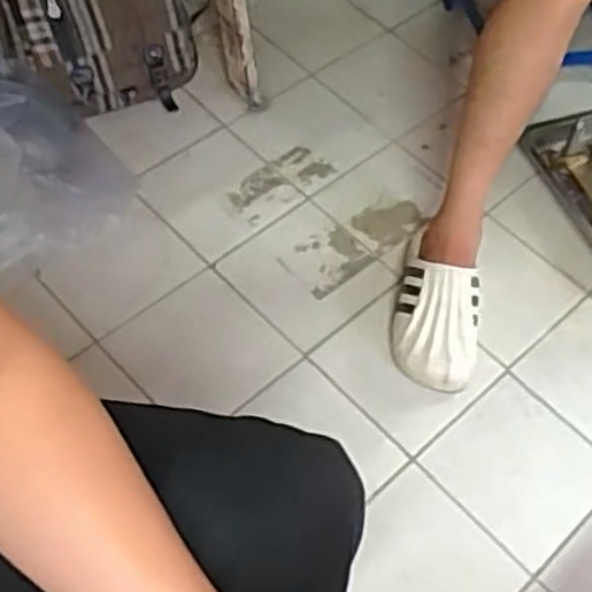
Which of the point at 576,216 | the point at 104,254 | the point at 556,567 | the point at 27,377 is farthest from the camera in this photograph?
the point at 576,216

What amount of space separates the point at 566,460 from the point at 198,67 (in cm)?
79.2

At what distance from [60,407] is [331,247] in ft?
2.74

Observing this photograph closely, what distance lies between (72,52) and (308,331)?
51.4 centimetres

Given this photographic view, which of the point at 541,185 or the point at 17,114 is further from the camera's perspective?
the point at 541,185

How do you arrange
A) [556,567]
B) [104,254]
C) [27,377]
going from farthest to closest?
[104,254] → [556,567] → [27,377]

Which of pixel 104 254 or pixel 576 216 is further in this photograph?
pixel 576 216

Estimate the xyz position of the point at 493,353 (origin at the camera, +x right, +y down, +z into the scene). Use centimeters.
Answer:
(26.9, 7.8, 115.0)

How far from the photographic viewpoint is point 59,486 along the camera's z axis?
1.361 ft

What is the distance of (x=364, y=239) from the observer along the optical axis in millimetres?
1243

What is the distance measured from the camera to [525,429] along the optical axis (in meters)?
1.11

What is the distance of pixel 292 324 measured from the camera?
3.757 ft

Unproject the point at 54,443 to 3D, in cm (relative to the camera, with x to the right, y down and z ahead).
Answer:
(-11.6, 7.1, 41.1)

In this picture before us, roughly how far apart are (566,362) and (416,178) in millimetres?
358

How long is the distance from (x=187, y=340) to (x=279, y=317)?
12.9 cm

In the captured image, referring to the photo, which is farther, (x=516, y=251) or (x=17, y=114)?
(x=516, y=251)

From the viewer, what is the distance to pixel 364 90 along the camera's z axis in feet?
4.55

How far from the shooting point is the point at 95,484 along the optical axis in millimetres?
420

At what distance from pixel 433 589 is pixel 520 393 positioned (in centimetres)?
29.4

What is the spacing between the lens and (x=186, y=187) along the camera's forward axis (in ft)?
4.05

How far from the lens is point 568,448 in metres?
1.09

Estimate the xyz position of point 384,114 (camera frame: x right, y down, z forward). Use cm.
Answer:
(14.4, -29.5, 137.1)

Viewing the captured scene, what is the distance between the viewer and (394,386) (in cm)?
111.1
